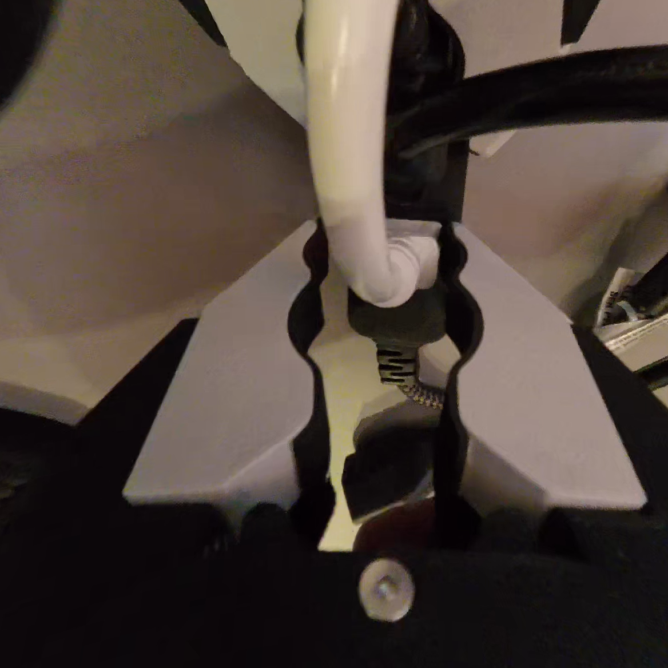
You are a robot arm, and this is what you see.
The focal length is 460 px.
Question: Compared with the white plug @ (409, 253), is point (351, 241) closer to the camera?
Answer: Yep.

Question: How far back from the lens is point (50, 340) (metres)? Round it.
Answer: Around 0.24 m.

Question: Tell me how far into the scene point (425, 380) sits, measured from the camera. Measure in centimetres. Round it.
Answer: 20 cm from the camera.

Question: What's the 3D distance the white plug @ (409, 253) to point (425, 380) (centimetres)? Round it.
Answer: roughly 10 cm

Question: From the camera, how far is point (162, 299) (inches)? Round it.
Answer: It's roughly 8 in from the lens.

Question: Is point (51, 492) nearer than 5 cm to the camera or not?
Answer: Nope.

